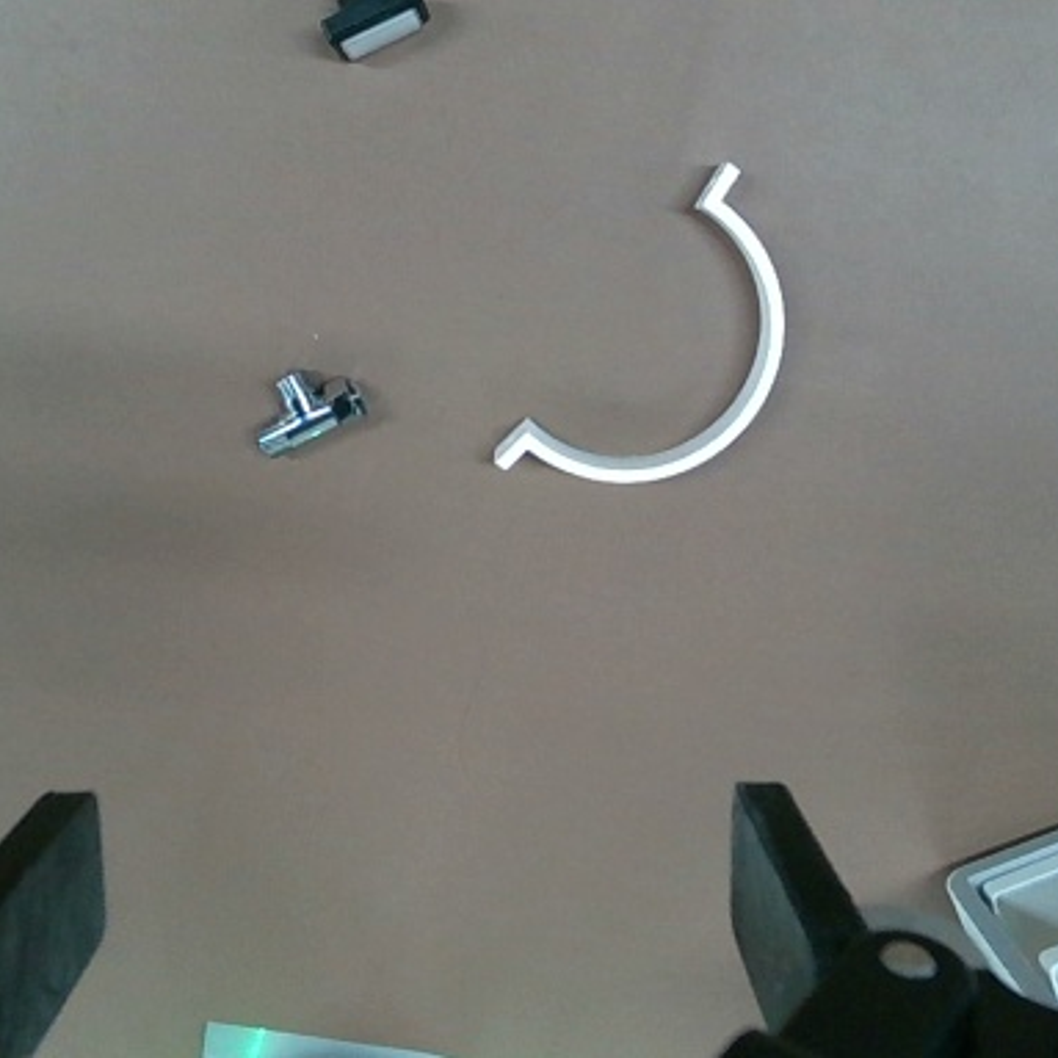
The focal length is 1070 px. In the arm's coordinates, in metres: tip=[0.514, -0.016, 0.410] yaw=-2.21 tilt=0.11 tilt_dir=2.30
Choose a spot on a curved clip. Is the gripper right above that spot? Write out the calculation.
Curved clip: pixel (526, 437)
Going straight down, the gripper lands at: (487, 373)
Gap right in the picture ≈ 0.020 m
Gap up in the picture ≈ -0.031 m
Picture right, in the arm's axes = (cos(yaw), sin(yaw)) = (cos(-2.21), sin(-2.21)) = (-0.597, -0.803)
Picture up, in the arm's axes = (-sin(yaw), cos(yaw)) = (0.803, -0.597)
Move = gap right × picture right + gap up × picture up = 0.020 × (-0.597, -0.803) + (-0.031) × (0.803, -0.597) = (-0.037, 0.002) m
Target = tip + move = (0.514, -0.016) + (-0.037, 0.002) = (0.477, -0.014) m
Distance to move = √((-0.037)² + 0.002²) = 0.037 m
Lined up (within 0.02 m)? 0.037 ≥ 0.02, so no
